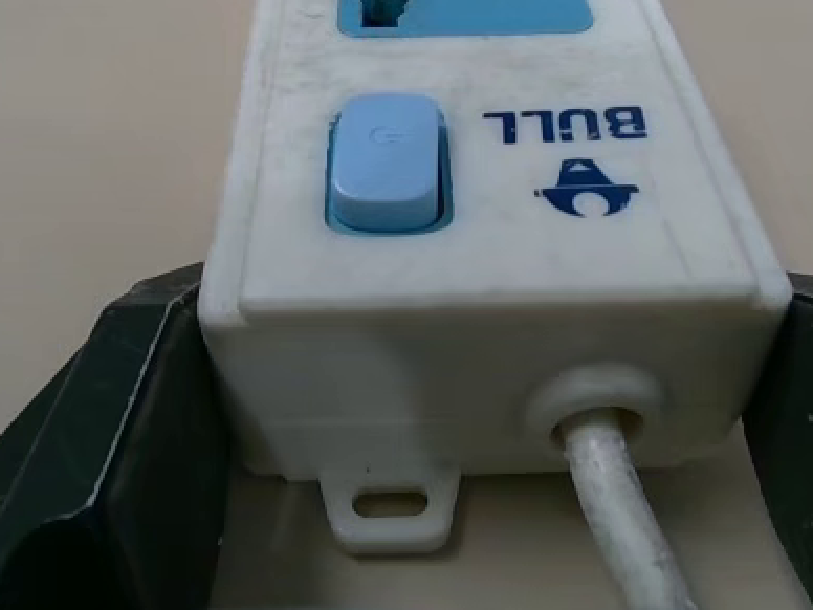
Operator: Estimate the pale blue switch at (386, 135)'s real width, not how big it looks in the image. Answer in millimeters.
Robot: Something like 11mm.
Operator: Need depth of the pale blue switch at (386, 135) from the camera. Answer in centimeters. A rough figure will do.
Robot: It's 9cm away.
